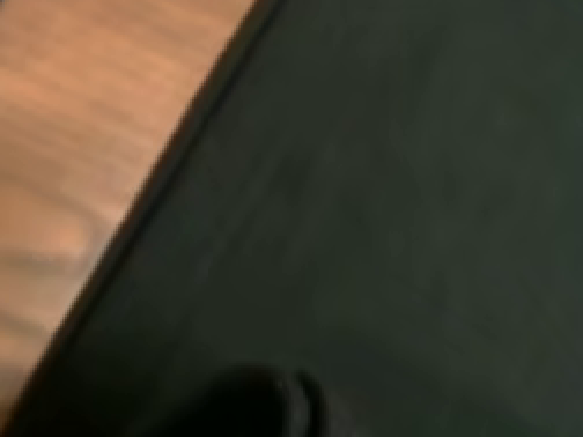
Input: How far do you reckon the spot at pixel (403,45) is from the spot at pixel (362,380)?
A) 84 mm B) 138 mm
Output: A) 84 mm
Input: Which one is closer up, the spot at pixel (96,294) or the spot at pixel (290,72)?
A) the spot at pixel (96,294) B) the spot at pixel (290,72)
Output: A) the spot at pixel (96,294)
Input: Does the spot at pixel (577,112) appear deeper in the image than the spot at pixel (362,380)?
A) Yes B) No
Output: A) Yes
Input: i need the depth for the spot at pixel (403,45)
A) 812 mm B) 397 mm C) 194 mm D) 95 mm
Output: C) 194 mm
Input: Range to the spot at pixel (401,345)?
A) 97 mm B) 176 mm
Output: B) 176 mm
